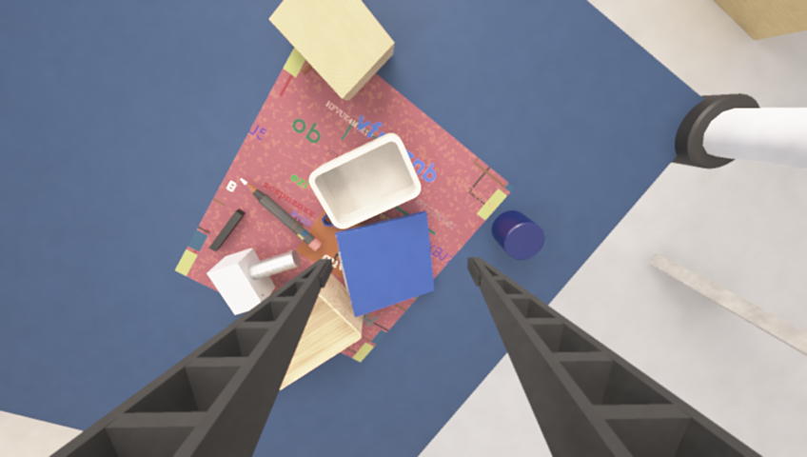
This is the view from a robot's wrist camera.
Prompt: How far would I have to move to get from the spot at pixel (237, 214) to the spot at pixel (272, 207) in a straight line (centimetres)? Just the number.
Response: 4.8

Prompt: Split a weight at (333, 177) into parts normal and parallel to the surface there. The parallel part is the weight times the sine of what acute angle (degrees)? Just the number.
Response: 0

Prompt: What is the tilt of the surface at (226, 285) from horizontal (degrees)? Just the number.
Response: 0

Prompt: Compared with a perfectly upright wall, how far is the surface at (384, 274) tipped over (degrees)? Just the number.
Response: 72

